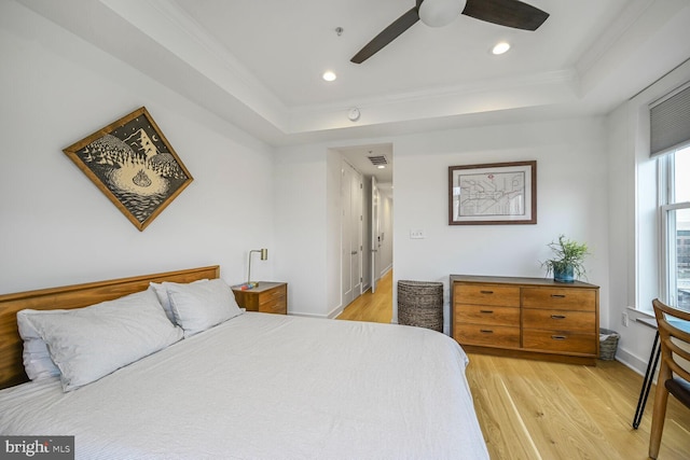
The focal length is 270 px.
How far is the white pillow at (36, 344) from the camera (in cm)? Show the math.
Endpoints: (39, 310), (38, 381)
Actual span ≈ 34.3 cm
Span in pixels = √((39 - 38)² + (381 - 310)²) = 71 px
Depth = focal length × actual span / span in pixels = 270 × 34.3 / 71 = 130.4 cm
